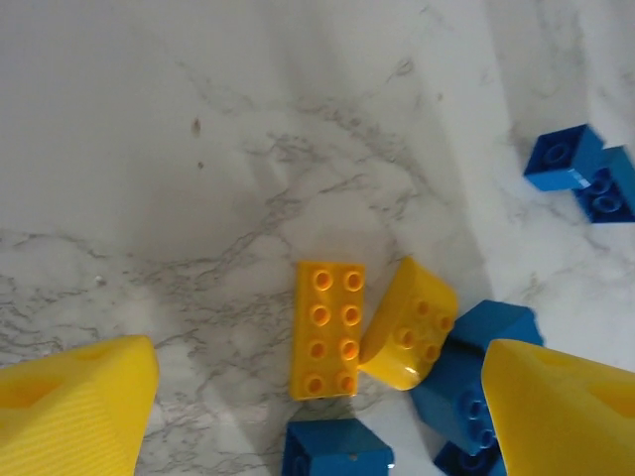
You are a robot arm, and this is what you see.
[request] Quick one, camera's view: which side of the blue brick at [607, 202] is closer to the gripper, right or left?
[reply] Left
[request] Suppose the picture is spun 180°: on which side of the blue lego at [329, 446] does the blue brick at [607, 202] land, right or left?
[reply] Left
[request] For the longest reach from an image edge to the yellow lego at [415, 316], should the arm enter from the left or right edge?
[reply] Left
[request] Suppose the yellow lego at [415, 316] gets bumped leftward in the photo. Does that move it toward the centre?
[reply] Yes
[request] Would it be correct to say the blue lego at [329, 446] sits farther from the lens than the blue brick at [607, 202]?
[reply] No
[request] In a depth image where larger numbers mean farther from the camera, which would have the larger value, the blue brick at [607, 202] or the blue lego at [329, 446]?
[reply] The blue brick
